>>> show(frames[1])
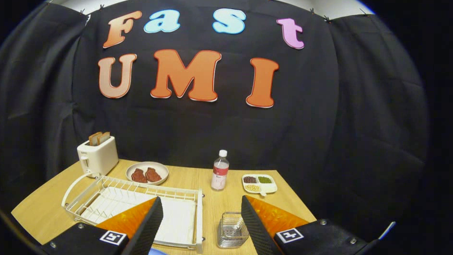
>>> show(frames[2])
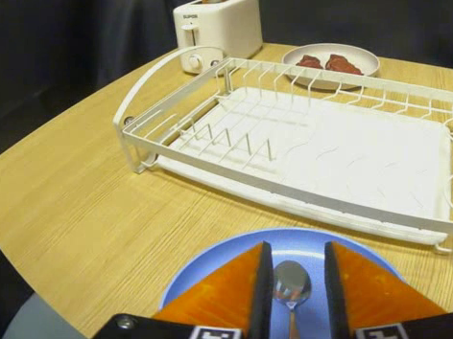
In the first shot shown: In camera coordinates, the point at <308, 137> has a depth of 0.82 meters.
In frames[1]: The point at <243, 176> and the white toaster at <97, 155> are 0.63 meters apart.
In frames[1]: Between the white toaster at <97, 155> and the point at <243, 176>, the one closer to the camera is the white toaster at <97, 155>.
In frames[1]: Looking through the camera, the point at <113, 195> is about 0.39 meters away.
